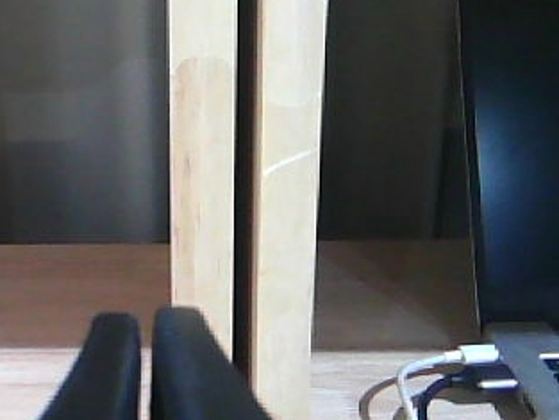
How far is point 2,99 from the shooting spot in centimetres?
59.7

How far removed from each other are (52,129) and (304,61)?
0.406 meters

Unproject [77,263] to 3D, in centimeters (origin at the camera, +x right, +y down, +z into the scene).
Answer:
(-12.7, 3.5, 55.2)

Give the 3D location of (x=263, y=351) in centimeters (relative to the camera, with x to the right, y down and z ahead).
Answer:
(-0.5, 4.3, 27.3)

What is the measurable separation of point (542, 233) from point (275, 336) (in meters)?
0.250

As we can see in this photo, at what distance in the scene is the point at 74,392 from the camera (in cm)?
9.3

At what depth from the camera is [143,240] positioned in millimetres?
637

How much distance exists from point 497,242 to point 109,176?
0.902 feet

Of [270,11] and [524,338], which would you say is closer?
[270,11]

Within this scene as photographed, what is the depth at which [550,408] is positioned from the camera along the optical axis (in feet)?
1.365

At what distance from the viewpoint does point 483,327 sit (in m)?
0.477

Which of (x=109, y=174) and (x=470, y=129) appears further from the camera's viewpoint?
(x=109, y=174)

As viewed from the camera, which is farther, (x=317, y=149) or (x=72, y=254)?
(x=72, y=254)

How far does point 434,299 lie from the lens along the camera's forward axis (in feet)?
1.729

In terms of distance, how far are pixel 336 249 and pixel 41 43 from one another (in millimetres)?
242

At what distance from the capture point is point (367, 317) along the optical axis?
0.505 metres

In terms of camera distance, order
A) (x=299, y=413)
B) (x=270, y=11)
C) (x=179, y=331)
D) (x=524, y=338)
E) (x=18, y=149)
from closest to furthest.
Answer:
(x=179, y=331) → (x=270, y=11) → (x=299, y=413) → (x=524, y=338) → (x=18, y=149)

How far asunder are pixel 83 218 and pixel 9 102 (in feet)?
0.327

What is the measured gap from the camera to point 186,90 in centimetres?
24.1

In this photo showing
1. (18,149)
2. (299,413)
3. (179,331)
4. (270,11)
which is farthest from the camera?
(18,149)

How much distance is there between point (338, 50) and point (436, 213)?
5.42 inches

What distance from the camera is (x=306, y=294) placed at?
26.7 centimetres

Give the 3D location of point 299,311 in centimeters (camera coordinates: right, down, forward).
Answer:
(0.5, 3.0, 27.0)
